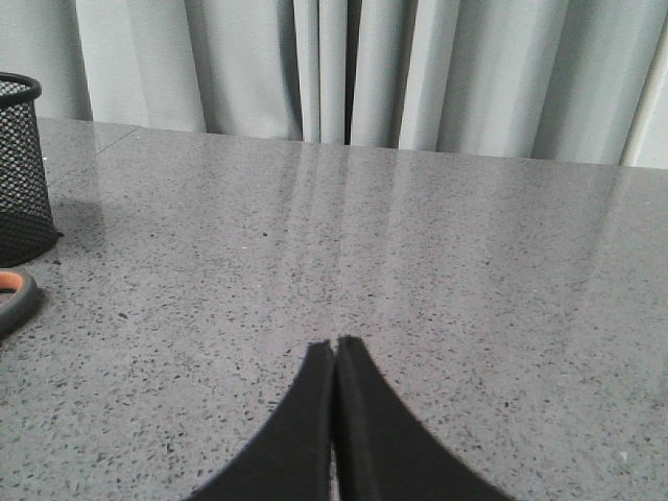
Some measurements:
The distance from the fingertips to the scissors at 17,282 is 22.5 cm.
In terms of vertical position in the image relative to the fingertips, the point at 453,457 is further down.
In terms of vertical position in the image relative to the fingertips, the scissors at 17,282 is further up.
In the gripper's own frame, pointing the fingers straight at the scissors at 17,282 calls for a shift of 16.5 cm to the left and 4.4 cm down.
